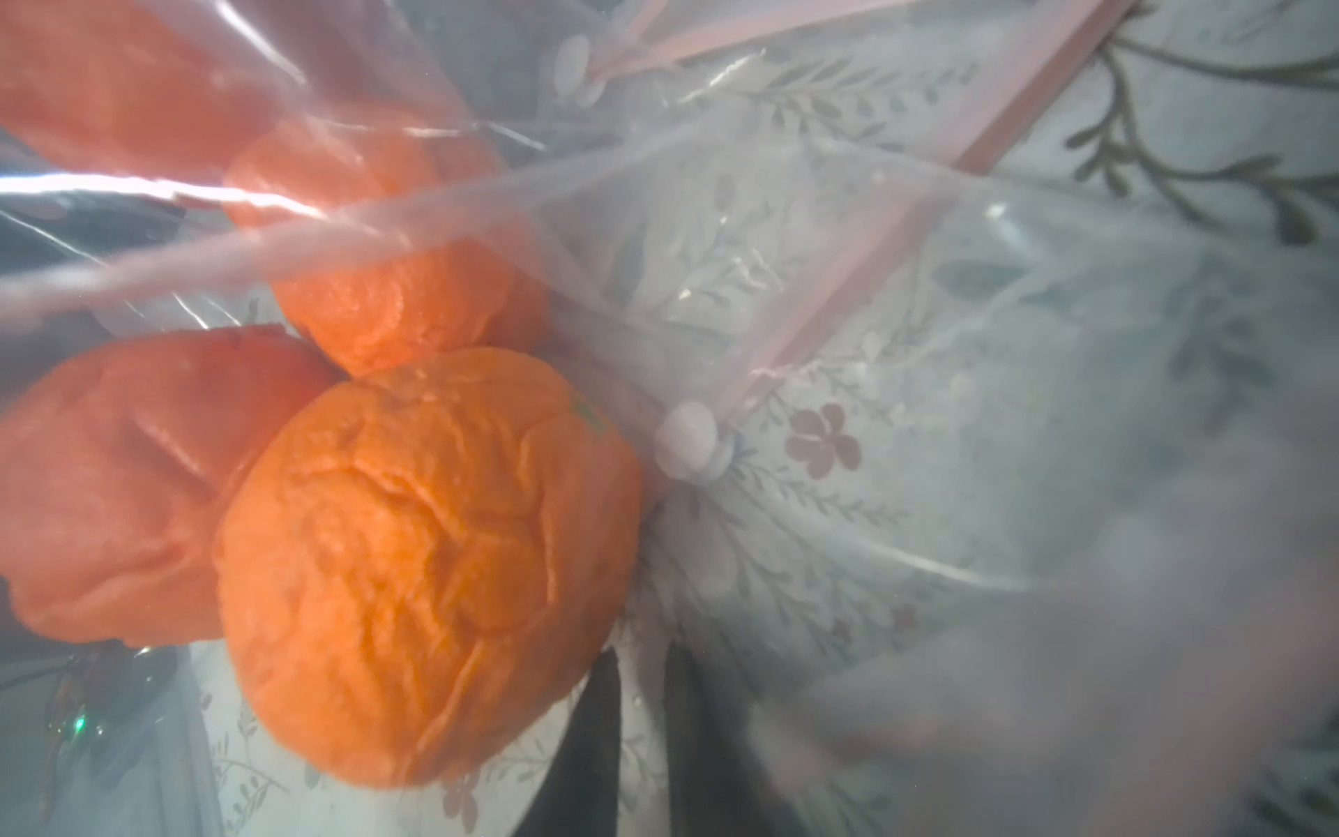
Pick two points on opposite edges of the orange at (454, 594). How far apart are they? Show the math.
Actual span ≈ 6.0 cm
Opposite edges: (300, 413), (549, 706)
Span in the image = √((549 - 300)² + (706 - 413)²) = 385 px
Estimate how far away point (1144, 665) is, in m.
0.064
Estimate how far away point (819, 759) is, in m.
0.081
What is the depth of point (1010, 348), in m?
0.079
